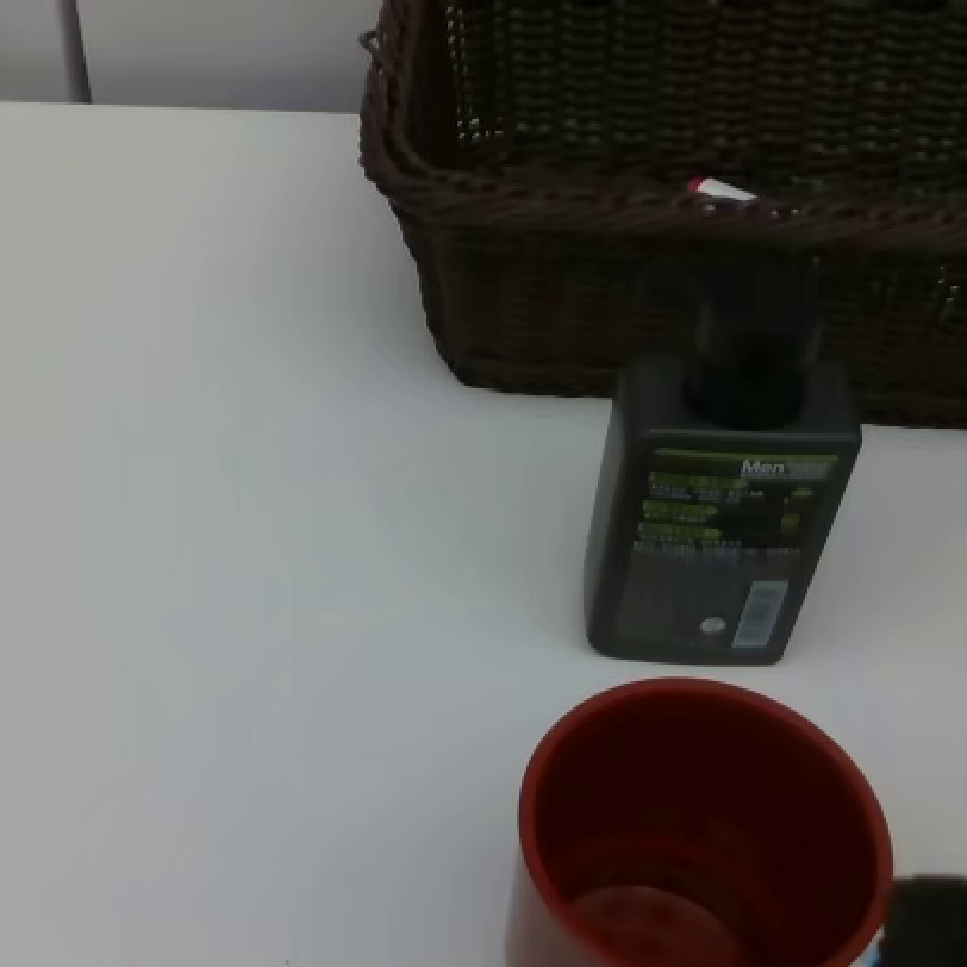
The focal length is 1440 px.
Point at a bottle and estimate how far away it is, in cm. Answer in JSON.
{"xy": [732, 441], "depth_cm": 39.7}
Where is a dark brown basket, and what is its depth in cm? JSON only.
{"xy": [927, 148], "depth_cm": 62.5}
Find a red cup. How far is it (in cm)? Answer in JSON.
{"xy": [706, 875], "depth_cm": 40.4}
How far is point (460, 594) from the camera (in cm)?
49.1
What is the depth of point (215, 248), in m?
0.611
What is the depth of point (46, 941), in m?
0.407
